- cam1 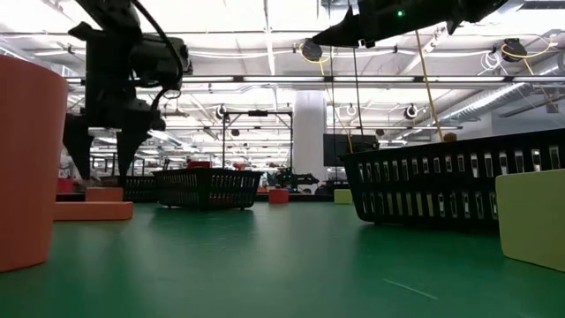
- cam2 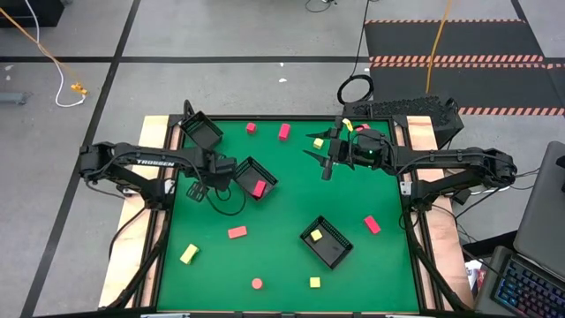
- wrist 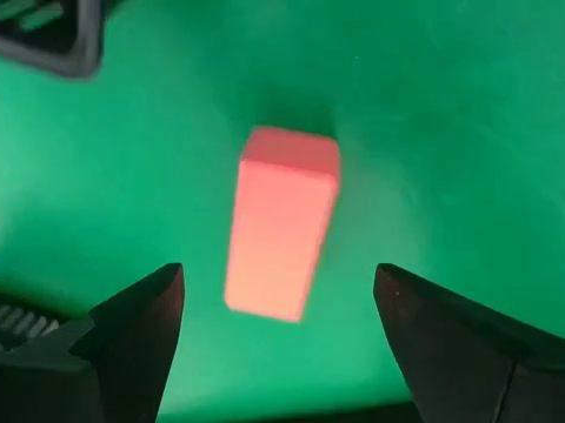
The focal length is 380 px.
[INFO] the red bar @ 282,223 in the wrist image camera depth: 5 in
